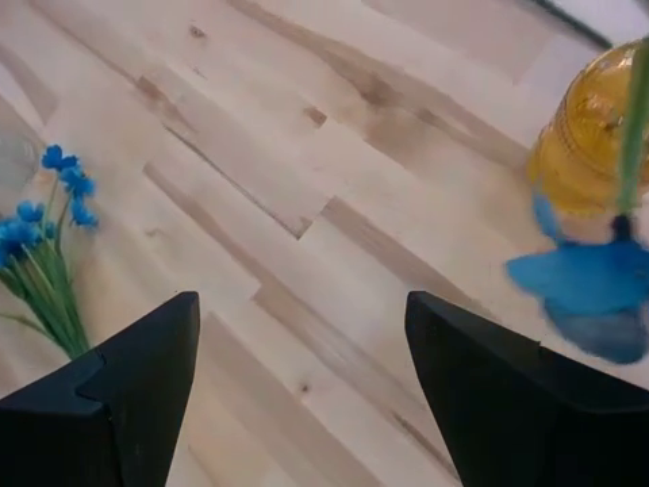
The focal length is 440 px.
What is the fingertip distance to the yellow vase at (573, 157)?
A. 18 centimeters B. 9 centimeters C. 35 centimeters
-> A
